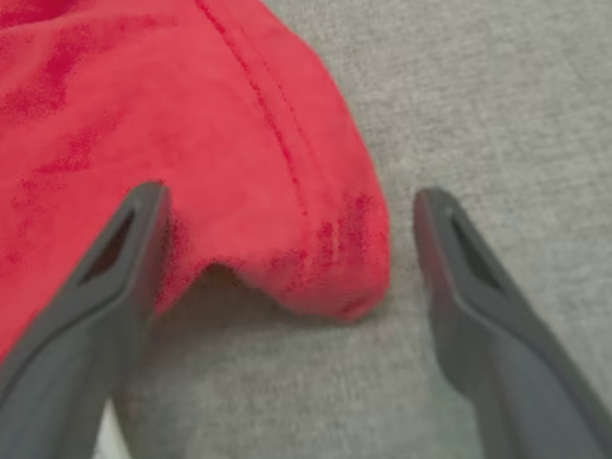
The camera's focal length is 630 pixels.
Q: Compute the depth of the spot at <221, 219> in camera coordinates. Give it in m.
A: I'd estimate 0.112 m.
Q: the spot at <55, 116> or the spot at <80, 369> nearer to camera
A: The closer one is the spot at <80, 369>.
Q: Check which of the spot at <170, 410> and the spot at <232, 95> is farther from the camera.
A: Looks like the spot at <232, 95>.
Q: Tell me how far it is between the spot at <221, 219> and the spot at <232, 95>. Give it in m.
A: Close to 0.036 m.
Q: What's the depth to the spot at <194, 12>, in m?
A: Roughly 0.158 m.
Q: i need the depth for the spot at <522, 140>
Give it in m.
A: That's 0.124 m.
